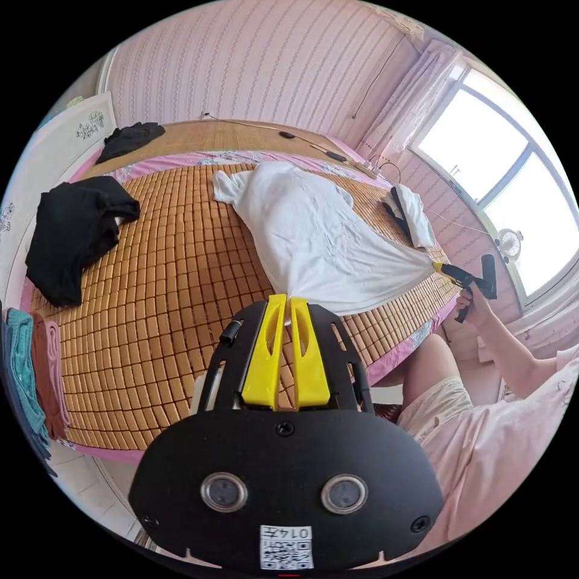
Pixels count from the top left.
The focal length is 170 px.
3D dist the point at x=225, y=193 to the point at x=211, y=240 - 0.19 m
closest between the point at x=225, y=193 and the point at x=334, y=368 - the point at x=334, y=368
greater camera distance (the point at x=424, y=386, the point at x=409, y=382) - the point at x=409, y=382
distance from the point at x=409, y=382 to the point at x=188, y=196 - 0.87 m
camera range to the point at x=211, y=240 - 0.37 m
depth excess of the point at x=353, y=159 over the point at x=188, y=196 - 0.67 m
true distance the point at x=334, y=368 to the point at x=353, y=159 - 1.61 m
